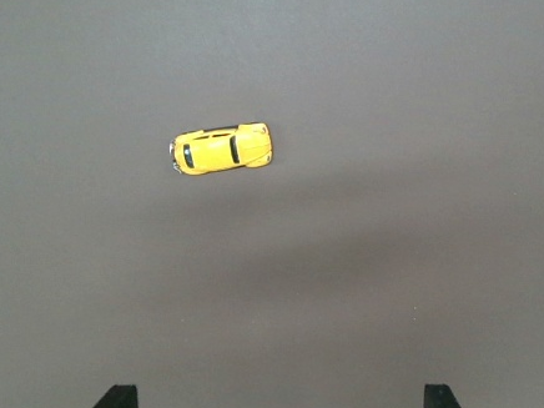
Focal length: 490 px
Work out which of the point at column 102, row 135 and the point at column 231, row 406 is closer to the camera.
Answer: the point at column 102, row 135
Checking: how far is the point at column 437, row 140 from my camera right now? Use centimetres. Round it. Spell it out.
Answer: fifty-three centimetres
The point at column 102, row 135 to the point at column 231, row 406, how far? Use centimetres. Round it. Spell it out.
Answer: thirty-eight centimetres
